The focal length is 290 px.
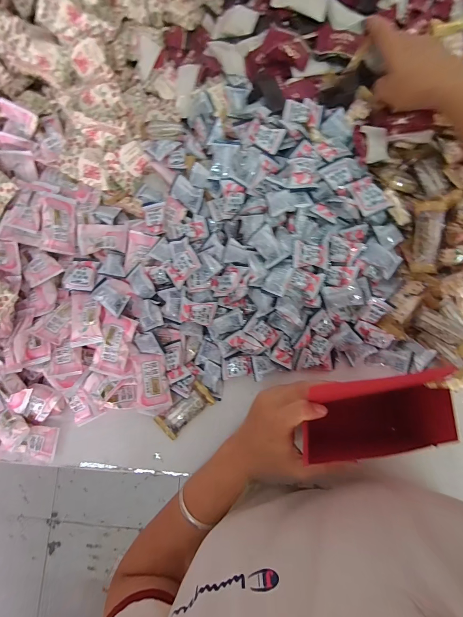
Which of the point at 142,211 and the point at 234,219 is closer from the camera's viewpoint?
the point at 234,219

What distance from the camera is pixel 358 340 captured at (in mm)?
335

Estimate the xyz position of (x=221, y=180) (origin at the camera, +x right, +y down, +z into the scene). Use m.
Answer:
(-0.012, -0.150, 0.335)

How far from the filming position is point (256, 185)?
325 mm

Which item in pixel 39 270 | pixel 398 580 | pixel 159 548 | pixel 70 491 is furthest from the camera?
pixel 70 491

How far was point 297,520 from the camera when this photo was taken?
25.4 cm

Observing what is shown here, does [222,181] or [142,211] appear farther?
[142,211]

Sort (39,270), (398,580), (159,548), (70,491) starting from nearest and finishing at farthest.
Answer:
(398,580), (159,548), (39,270), (70,491)

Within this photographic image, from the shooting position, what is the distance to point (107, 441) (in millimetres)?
359

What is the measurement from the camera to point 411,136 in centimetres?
32.6

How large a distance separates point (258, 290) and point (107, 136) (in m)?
0.294

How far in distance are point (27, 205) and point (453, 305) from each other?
0.536 m

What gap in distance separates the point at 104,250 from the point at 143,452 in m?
0.263

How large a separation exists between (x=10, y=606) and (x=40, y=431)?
1279 mm

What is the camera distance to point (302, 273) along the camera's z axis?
31.4cm

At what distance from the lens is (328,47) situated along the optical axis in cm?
36.4

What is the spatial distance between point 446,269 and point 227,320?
0.874 ft

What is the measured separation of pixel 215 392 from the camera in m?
0.351

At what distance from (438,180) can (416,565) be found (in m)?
0.353

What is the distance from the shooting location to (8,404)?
13.31 inches

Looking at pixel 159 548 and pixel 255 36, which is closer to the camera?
pixel 159 548

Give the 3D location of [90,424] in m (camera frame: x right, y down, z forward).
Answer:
(-0.178, 0.146, 0.362)

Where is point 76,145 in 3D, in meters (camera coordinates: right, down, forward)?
(-0.200, -0.211, 0.369)
